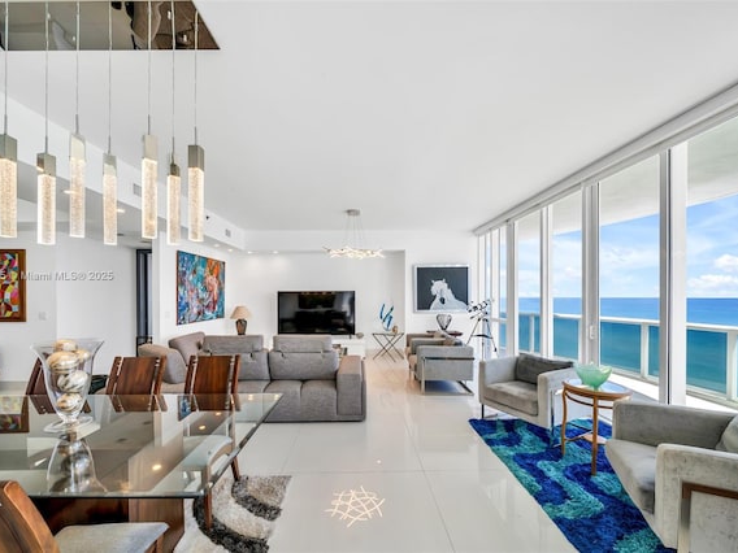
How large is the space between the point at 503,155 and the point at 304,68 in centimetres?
219

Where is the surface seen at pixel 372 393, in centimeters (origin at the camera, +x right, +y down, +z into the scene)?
(4, 172, 475)

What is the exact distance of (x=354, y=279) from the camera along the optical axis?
7.81 meters

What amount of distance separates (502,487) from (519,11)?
297 cm

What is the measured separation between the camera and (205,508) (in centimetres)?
196

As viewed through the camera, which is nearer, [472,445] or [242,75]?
[242,75]

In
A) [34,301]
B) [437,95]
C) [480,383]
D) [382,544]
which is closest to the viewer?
[382,544]

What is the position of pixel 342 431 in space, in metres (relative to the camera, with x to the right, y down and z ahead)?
(-0.28, 1.65, 3.44)

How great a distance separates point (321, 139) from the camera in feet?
9.36

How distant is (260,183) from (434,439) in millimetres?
3530

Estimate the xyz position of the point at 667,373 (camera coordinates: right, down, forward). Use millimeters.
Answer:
(2615, 847, 2899)

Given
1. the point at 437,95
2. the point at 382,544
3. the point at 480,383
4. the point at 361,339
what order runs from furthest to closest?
the point at 361,339
the point at 480,383
the point at 437,95
the point at 382,544

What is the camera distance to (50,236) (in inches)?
68.9

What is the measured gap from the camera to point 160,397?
2.42m

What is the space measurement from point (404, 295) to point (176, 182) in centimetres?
596

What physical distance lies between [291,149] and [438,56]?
166 cm

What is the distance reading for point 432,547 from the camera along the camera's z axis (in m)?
1.86

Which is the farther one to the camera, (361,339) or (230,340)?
(361,339)

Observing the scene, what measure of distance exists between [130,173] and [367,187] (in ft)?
8.84

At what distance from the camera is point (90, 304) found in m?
5.43

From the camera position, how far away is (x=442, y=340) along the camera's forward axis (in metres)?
5.43

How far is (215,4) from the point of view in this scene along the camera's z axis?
1484 millimetres
